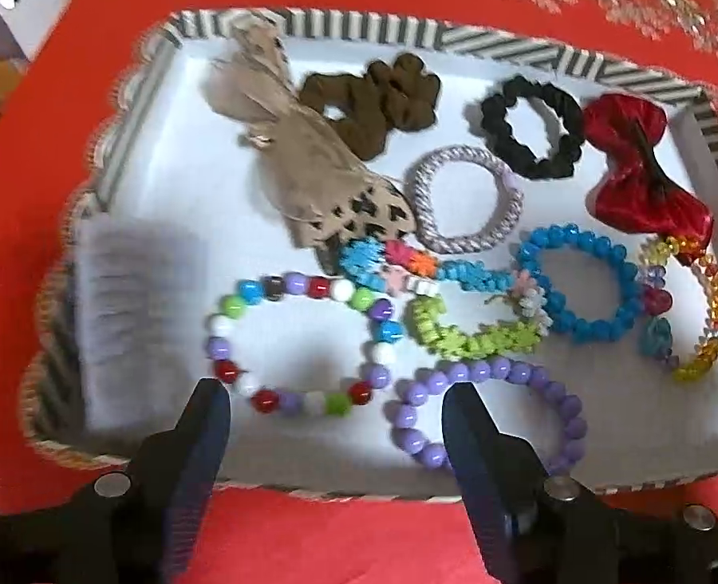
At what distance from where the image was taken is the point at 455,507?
0.567 ft

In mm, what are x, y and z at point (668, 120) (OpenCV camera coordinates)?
(209, -112, 267)

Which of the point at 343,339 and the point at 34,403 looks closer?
the point at 34,403

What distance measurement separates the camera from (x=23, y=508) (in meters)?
0.154

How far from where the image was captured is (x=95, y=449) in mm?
137

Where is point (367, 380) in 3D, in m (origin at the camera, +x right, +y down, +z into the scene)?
(0.003, 0.033, 0.183)

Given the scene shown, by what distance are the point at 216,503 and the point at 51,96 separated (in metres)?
0.255

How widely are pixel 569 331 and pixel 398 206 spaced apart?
9.3 centimetres

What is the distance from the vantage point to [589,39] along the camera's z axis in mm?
307

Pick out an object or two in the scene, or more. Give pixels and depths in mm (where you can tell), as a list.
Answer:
- green-and-blue flower bracelet (467, 330)
- black scrunchie (531, 125): 253 mm
- red bow (646, 171): 229 mm
- silver bangle (463, 201)
- amber bead bracelet (702, 305)
- leopard bow (316, 171): 191 mm

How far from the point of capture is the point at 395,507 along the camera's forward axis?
0.171m

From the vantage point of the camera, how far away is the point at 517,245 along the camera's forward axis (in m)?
0.220

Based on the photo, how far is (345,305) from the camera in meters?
0.200

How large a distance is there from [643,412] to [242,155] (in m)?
0.224

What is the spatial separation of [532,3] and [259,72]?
0.802ft

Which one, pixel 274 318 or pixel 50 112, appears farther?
pixel 50 112

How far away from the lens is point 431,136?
0.241 metres

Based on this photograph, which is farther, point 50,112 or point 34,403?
point 50,112
